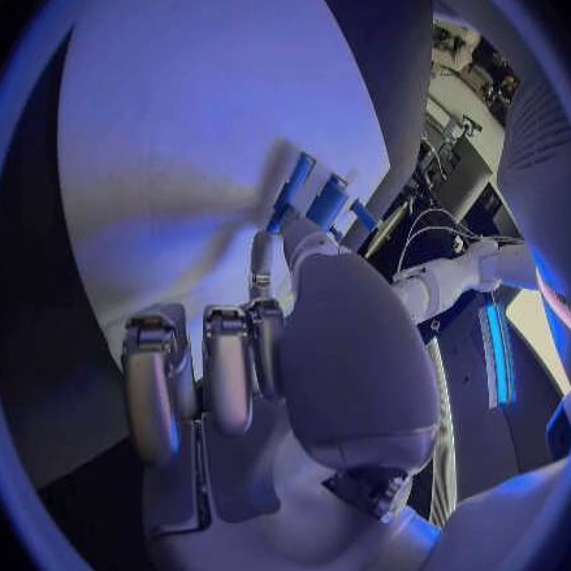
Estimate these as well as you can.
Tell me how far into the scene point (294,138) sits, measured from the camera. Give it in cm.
10 centimetres

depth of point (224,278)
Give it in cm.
15 centimetres

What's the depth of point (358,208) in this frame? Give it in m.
0.23 metres

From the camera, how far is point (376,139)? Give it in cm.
17 centimetres

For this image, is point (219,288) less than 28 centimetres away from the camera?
yes

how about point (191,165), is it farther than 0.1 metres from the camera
no

